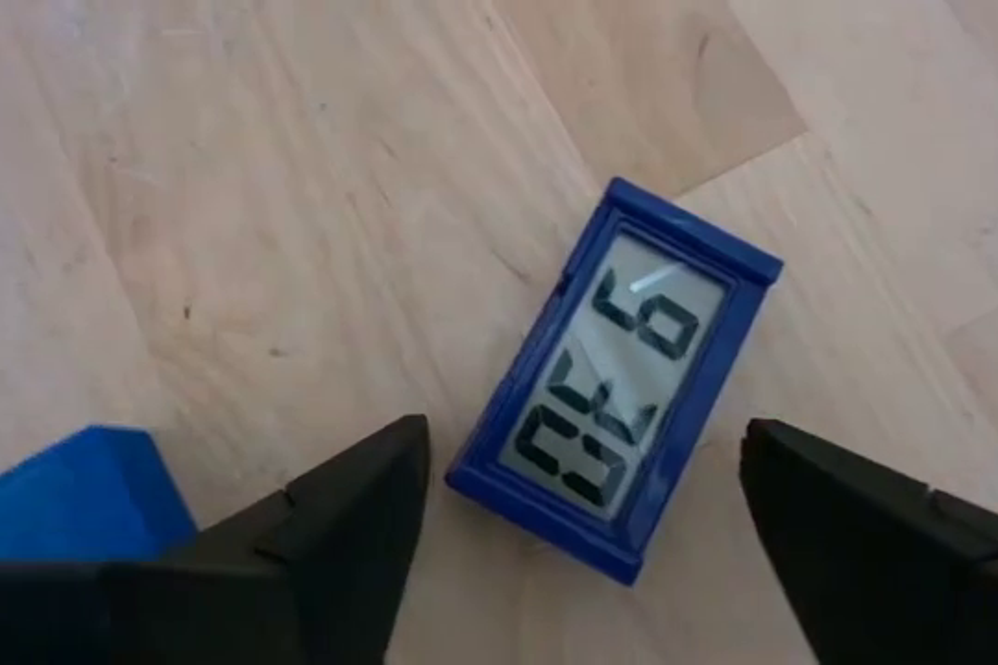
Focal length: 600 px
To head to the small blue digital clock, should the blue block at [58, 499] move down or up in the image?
Up.
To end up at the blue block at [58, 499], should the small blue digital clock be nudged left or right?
Left.
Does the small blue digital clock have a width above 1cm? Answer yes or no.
Yes.
